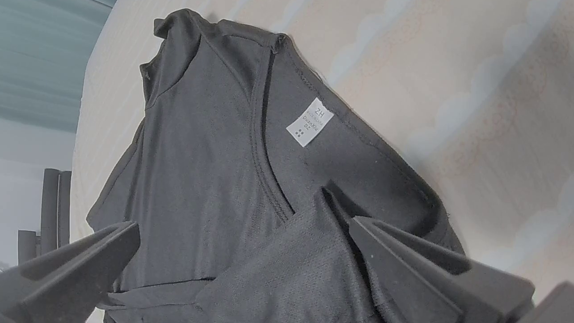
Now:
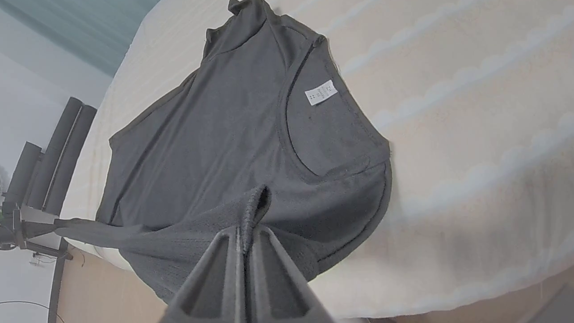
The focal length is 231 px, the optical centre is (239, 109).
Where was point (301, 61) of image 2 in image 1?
[265, 80]
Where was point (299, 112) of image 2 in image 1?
[288, 158]
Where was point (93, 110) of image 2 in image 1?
[72, 174]
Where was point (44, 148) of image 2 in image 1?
[37, 230]
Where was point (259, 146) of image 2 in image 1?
[249, 218]
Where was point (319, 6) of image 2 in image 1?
out of view
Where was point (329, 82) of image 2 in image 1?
[317, 102]
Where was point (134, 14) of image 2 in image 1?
[77, 64]
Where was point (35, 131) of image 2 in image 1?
[23, 217]
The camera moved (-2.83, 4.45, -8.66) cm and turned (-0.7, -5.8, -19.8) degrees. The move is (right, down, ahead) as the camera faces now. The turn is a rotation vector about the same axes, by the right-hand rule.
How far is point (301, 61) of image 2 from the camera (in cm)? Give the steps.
Match in image 1: (265, 80)
Lens distortion: small
Without the rotation = (265, 80) rotated by (0.7, 5.8, 19.8) degrees = (298, 91)
Disparity in y = 91 - 61 = 30 px
Pixels from centre = 91 - 109 = -18 px
Depth = (focal length · move down - pixels from centre · move ahead) / disparity = (231 · 4.45 - (-18) · (-8.66)) / 30 = (1027.95 - 155.88) / 30 = 872.07 / 30 = 29.1 cm
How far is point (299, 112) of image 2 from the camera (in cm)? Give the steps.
Match in image 1: (288, 158)
Lens distortion: small
Without the rotation = (288, 158) rotated by (0.7, 5.8, 19.8) degrees = (293, 174)
Disparity in y = 174 - 112 = 62 px
Pixels from centre = 174 - 109 = 65 px
Depth = (focal length · move down - pixels from centre · move ahead) / disparity = (231 · 4.45 - 65 · (-8.66)) / 62 = (1027.95 - (-562.9)) / 62 = 1590.85 / 62 = 25.7 cm
